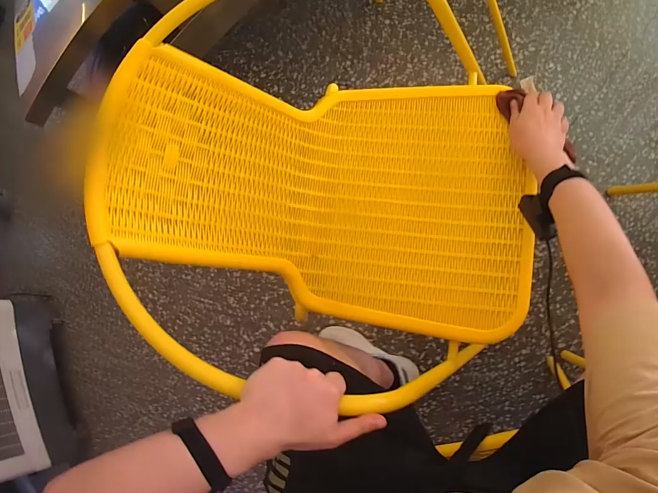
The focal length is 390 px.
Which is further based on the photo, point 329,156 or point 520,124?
point 329,156

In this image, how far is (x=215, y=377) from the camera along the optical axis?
39.1cm

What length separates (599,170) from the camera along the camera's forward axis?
868 mm

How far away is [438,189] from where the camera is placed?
616 mm

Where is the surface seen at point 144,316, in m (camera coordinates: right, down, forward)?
(-0.214, 0.083, 0.404)

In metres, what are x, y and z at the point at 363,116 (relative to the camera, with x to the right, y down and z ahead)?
(0.055, -0.223, 0.640)

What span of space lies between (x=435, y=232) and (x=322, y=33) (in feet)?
2.960

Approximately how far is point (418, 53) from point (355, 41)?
0.697 feet

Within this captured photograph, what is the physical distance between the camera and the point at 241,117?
560 mm

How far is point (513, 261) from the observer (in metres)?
0.561

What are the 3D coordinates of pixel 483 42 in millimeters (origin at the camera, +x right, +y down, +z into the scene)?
(445, -614, 979)

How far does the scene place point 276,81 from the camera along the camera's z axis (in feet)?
3.925

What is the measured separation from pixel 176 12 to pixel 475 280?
58.7cm

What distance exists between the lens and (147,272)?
1304 mm

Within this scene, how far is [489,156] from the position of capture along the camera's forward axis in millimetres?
591

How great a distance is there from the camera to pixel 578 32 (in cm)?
89.5

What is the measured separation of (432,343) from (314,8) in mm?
1165

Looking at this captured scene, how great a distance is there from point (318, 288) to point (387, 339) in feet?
1.459

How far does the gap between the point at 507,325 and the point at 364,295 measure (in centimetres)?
23.8
